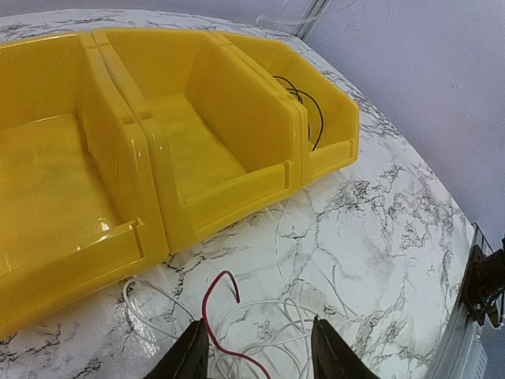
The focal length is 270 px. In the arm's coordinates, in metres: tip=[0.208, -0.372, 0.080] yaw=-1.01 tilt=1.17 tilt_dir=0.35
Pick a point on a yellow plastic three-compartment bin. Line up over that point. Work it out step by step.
Yellow plastic three-compartment bin: at (267, 55)
Spot straight below the gripper: (210, 349)
Error right in the picture ≈ 0.020 m
Error up in the picture ≈ 0.307 m
Picture right, in the arm's axes = (cos(yaw), sin(yaw)) = (cos(-1.01), sin(-1.01)) = (0.532, -0.847)
Picture up, in the arm's axes = (-sin(yaw), cos(yaw)) = (0.847, 0.532)
Move = error right × picture right + error up × picture up = 0.020 × (0.532, -0.847) + 0.307 × (0.847, 0.532) = (0.271, 0.146) m
Goal = tip + move = (0.208, -0.372) + (0.271, 0.146) = (0.479, -0.226) m
Length of the move = √(0.271² + 0.146²) = 0.308 m
Already lined up (within 0.02 m)? 0.308 ≥ 0.02, so no
